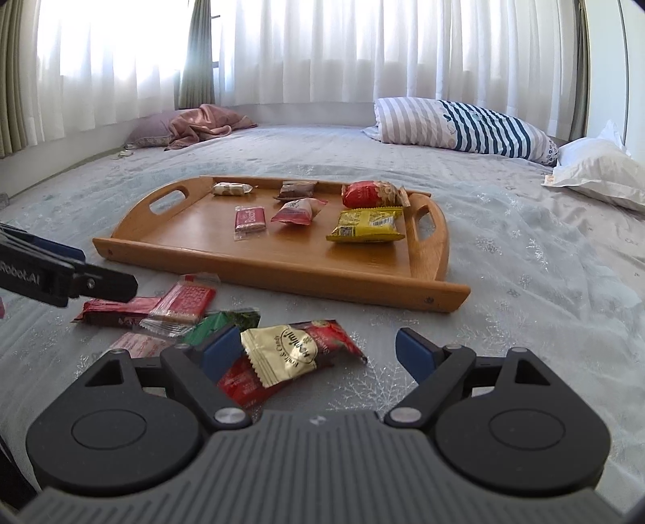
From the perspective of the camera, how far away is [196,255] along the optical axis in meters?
0.244

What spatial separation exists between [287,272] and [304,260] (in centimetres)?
5.3

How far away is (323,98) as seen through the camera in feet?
5.045

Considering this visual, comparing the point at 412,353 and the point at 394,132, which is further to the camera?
the point at 394,132

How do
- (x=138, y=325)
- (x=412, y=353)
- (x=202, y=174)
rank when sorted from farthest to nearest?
(x=202, y=174), (x=138, y=325), (x=412, y=353)

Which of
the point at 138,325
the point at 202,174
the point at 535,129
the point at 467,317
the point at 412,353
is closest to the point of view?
the point at 412,353

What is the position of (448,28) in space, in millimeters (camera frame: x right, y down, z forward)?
(698, -1243, 1168)

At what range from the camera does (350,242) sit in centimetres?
31.2

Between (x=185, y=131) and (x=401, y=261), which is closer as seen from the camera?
(x=401, y=261)

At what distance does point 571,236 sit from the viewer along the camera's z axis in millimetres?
357

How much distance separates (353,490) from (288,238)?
291 mm

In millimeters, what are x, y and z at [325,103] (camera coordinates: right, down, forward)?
(29, -875, 1557)

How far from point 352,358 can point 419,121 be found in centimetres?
113.7

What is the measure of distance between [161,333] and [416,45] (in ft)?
5.701

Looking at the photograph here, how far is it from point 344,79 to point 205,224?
149.5 cm

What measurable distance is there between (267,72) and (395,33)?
77.5 centimetres

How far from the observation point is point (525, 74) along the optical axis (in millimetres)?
1169

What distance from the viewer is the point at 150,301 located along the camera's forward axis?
0.648 ft

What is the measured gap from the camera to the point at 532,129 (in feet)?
3.440

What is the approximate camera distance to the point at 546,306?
21.4 cm

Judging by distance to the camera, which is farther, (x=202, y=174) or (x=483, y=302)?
(x=202, y=174)

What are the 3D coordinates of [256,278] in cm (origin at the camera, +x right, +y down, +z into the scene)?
(-5.2, 1.7, 23.9)

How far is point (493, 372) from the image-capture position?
0.255 ft
